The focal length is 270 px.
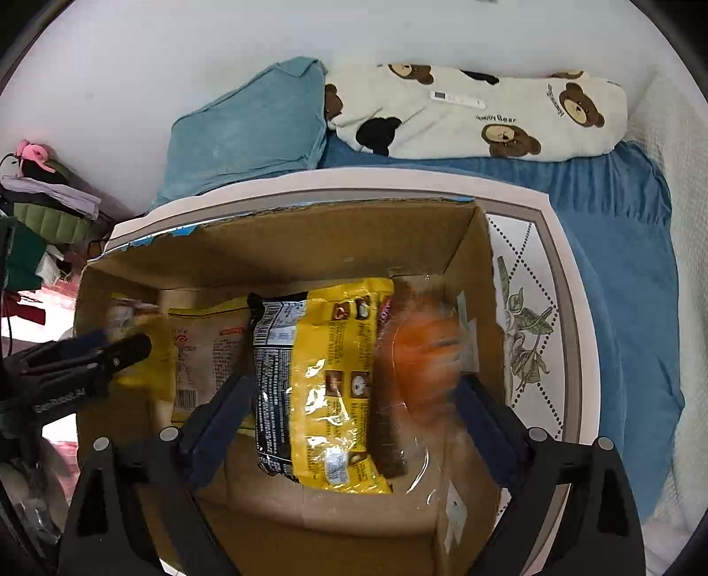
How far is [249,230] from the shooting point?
142 millimetres

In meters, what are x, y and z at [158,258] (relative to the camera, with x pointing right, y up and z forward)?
(-0.150, 0.031, 0.172)

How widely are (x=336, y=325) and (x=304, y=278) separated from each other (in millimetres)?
57

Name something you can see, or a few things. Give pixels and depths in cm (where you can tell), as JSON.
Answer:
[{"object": "blue pillow", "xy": [248, 138], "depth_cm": 70.9}, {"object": "orange pack", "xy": [421, 350]}, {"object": "open cardboard box", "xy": [310, 248], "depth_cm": 16.6}, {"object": "bear-print blanket", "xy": [487, 115], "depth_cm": 56.0}, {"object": "yellow-and-black pack", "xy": [328, 381], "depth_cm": 17.2}, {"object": "blue sheet", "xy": [620, 231]}]

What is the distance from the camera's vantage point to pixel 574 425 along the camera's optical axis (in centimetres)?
16.2

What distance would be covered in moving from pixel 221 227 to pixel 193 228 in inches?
0.79

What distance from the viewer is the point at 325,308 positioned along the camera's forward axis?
197mm

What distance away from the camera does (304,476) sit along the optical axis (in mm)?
168

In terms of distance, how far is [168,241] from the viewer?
0.483 ft

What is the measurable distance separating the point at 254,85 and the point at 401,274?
887 mm

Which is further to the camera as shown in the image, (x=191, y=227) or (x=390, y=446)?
(x=390, y=446)

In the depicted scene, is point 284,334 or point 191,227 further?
point 284,334

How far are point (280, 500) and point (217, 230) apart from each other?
8.97 inches

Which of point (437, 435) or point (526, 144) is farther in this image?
point (526, 144)

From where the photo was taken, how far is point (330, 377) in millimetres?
172

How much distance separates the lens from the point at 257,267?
0.198 metres

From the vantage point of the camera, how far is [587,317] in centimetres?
18.8

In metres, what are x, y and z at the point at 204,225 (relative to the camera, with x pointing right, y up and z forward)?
(-0.085, 0.042, 0.137)
